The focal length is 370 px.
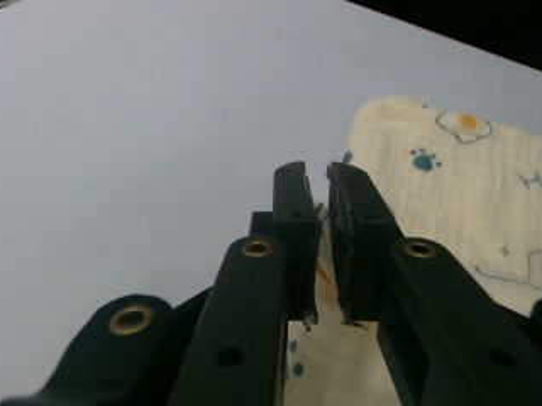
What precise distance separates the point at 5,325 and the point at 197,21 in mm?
235

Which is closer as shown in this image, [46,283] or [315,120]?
[46,283]

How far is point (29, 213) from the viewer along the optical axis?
183mm

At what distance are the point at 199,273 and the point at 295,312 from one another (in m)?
0.086

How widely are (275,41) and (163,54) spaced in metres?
0.080

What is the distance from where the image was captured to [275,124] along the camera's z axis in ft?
0.717

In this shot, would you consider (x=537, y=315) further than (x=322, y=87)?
No

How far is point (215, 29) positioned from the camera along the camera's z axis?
27.7 cm

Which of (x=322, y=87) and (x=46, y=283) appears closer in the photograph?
(x=46, y=283)

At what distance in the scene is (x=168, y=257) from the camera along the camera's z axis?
16.8 centimetres

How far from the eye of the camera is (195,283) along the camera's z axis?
0.161m

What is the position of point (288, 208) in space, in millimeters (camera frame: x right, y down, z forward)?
(4, 1, 87)

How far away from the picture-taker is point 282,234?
0.083 metres

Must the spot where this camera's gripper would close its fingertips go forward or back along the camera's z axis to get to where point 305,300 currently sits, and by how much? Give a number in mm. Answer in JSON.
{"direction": "back", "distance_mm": 24}

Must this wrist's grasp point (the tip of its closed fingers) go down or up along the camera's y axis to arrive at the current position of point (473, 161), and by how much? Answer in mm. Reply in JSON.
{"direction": "up", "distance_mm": 24}

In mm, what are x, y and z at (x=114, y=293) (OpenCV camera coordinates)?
(-66, 38, 159)

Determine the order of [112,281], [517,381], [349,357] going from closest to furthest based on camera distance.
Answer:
[517,381], [349,357], [112,281]

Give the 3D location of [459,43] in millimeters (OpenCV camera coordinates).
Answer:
(143, -121, 269)

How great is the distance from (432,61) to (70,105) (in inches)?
9.51

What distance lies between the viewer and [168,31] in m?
0.276

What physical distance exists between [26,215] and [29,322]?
0.055 m

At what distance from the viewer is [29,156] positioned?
8.06 inches

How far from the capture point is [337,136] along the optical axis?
213mm

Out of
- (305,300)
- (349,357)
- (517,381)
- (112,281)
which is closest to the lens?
(517,381)

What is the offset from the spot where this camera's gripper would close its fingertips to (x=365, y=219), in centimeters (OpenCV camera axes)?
(0.5, 0.2, -2.8)

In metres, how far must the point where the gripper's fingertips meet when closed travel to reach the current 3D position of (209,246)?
0.078

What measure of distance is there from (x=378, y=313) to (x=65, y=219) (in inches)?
6.18
